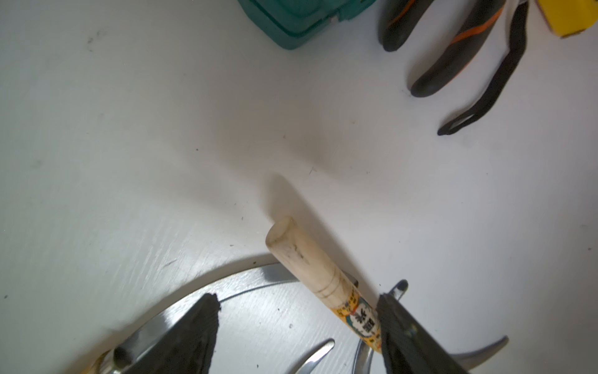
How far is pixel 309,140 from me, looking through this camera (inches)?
5.5 inches
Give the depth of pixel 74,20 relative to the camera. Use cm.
10.4 centimetres
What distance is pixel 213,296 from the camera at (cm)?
9.3 centimetres
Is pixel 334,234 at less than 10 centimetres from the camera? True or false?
false
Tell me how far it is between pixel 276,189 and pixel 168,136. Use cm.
6.9 centimetres
